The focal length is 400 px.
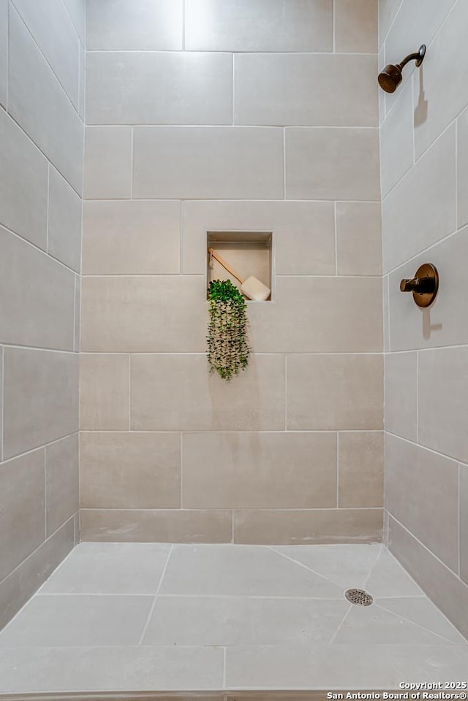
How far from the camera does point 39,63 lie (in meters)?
1.21

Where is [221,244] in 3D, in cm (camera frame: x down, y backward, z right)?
(-42, -161, -5)

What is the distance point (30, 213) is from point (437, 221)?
3.80 ft

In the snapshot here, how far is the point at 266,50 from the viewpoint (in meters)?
1.53

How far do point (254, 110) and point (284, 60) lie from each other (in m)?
0.23

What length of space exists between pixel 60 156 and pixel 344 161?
102cm

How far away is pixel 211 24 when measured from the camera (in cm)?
152

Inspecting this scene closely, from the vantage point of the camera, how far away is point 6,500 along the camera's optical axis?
102cm

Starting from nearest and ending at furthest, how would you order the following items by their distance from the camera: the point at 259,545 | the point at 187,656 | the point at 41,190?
the point at 187,656 < the point at 41,190 < the point at 259,545

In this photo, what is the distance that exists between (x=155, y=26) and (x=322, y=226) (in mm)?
987

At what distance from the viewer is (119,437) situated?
4.91 ft

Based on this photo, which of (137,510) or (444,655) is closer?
(444,655)

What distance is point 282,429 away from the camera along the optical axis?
1.50 meters

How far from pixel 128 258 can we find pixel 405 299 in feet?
3.28

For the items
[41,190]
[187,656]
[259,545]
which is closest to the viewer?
[187,656]

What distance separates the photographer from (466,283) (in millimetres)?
995

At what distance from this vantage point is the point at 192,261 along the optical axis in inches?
59.3

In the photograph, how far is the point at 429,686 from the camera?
2.70ft

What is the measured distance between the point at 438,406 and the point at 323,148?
1.04 meters

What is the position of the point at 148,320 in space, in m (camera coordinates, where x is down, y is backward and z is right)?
(-0.11, -1.51, -0.32)

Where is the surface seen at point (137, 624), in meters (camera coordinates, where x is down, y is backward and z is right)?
(0.70, -1.02, -0.25)

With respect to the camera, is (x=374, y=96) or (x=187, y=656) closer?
(x=187, y=656)
